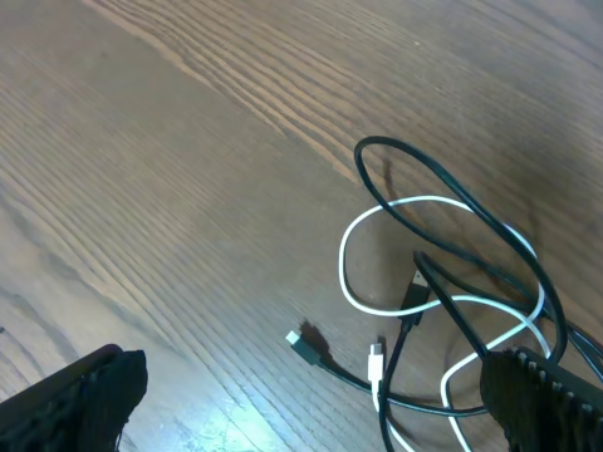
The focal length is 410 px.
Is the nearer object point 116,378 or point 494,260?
point 116,378

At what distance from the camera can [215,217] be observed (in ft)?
1.077

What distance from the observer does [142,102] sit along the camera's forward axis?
370 mm

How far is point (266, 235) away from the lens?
0.318m

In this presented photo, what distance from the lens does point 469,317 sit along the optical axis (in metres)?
0.280

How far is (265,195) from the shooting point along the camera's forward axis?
32.8 centimetres

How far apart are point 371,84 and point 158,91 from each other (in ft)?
0.621

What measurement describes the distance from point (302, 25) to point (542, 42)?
0.206 metres

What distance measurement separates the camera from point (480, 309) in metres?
0.280

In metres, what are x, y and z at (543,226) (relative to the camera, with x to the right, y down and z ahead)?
(0.176, 0.000, 0.289)

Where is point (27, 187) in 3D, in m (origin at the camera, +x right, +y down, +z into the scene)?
(-0.240, -0.033, 0.362)

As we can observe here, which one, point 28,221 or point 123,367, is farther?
point 28,221

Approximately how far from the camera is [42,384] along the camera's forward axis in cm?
7.3

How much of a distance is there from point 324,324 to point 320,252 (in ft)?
0.173

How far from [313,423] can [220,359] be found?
79mm

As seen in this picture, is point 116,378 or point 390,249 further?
point 390,249

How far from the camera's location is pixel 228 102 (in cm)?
35.7

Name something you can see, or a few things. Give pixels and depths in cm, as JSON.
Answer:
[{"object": "white plug", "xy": [374, 364], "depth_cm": 27.4}, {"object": "black plug", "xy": [302, 342], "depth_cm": 28.3}]
